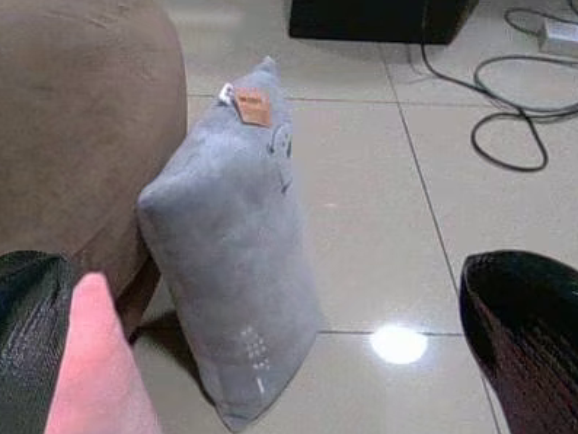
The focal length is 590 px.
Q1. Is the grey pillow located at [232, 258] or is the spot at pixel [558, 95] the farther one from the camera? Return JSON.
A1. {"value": "spot at pixel [558, 95]"}

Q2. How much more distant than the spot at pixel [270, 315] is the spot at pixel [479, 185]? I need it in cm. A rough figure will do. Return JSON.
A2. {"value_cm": 42}

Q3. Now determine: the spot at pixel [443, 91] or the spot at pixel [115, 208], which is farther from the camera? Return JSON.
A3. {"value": "spot at pixel [443, 91]"}

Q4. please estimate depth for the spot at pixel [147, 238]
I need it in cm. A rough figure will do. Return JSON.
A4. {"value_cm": 57}

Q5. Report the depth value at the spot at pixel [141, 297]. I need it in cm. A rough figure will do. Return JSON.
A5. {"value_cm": 77}

